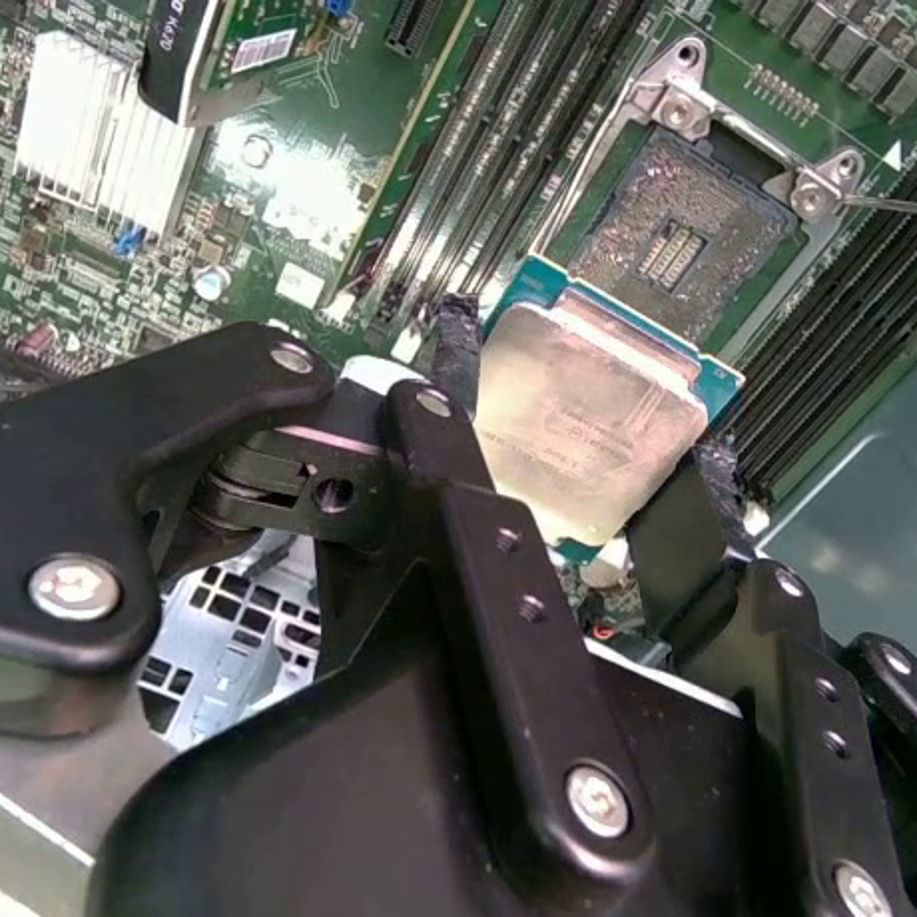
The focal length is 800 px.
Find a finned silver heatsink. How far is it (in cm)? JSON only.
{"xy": [98, 150], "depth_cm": 22.3}
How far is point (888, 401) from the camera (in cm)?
26.3
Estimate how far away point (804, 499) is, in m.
0.281
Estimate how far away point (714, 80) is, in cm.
21.2
